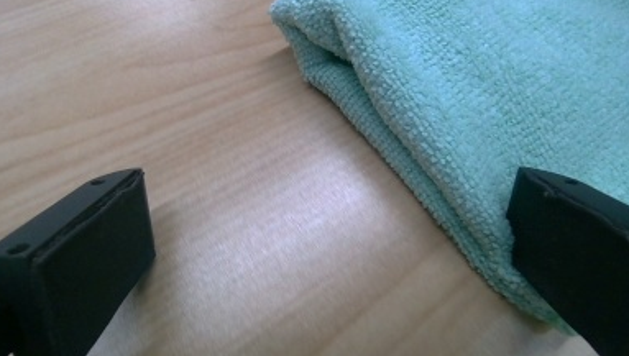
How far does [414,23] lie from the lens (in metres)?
0.105

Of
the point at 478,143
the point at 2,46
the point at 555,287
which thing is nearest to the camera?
the point at 555,287

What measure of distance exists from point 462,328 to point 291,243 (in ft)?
0.161

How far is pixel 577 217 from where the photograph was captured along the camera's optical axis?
0.224 feet

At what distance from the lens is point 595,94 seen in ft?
0.353

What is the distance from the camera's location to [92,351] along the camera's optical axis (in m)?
0.083

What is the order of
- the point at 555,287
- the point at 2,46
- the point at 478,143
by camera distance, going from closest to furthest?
1. the point at 555,287
2. the point at 478,143
3. the point at 2,46

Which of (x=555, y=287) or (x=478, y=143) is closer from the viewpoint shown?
(x=555, y=287)

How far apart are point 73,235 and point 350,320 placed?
0.065 m

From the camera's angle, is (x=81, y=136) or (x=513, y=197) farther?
(x=81, y=136)

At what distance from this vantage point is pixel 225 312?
0.291 ft

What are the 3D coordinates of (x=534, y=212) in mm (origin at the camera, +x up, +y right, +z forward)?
(-8, 48, 78)

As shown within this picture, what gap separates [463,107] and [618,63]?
0.197 feet

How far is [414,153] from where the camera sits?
0.303 feet

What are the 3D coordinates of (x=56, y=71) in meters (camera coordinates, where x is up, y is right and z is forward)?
(0.036, -0.086, 0.116)

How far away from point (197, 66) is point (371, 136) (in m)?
0.064

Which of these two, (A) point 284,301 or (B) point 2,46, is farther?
(B) point 2,46

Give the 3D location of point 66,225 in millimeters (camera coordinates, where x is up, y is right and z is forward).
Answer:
(-8, -42, 59)

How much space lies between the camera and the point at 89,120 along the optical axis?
0.109 metres

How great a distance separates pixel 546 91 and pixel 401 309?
0.075 metres

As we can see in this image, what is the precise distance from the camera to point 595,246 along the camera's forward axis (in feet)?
0.212

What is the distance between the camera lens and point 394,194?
106 millimetres

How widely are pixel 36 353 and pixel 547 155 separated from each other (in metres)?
0.121
